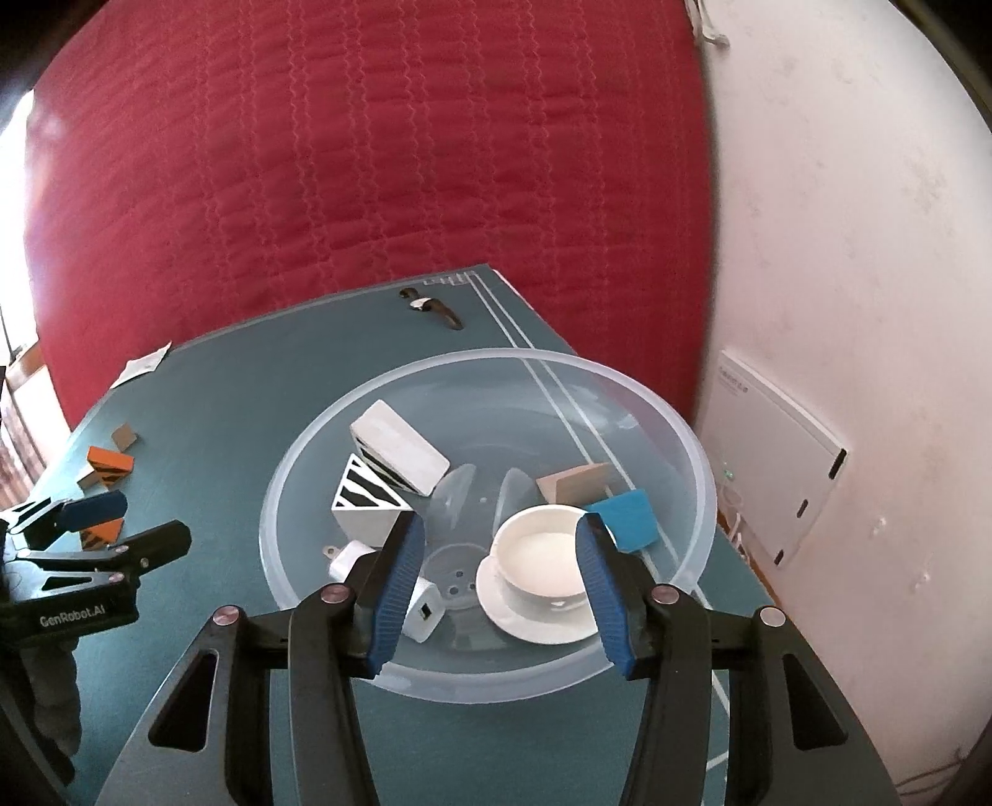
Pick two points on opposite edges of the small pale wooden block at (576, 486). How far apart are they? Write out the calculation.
True size ≈ 3.6 cm
Opposite edges: (543, 495), (607, 479)
Size in the image = sqrt((607 - 543)^2 + (495 - 479)^2) = 66 px
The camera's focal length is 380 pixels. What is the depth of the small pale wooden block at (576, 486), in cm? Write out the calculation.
Depth = focal length * true size / size in the image = 380 * 3.6 / 66 = 20.7 cm
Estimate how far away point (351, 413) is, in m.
0.239
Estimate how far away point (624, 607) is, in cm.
7.0
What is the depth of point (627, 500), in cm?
17.8
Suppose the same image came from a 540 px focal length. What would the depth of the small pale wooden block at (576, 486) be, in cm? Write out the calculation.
Depth = focal length * true size / size in the image = 540 * 3.6 / 66 = 29.5 cm
